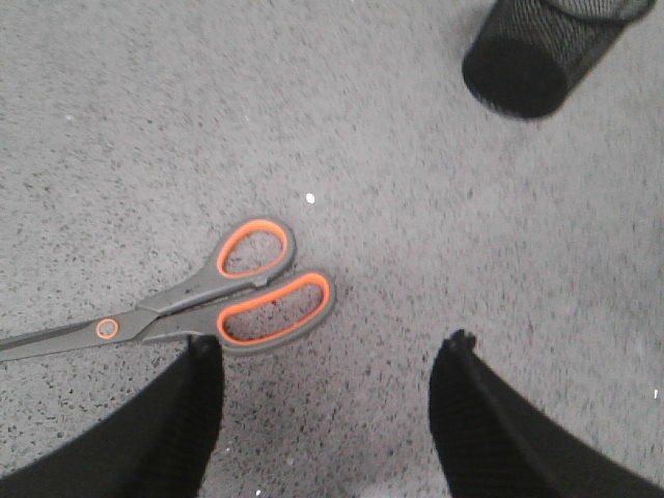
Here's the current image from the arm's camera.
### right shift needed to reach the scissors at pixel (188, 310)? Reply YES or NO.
NO

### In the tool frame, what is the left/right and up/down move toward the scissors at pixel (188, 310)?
7.6 cm to the left; 6.7 cm down

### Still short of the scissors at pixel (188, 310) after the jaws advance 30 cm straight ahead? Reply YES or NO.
NO

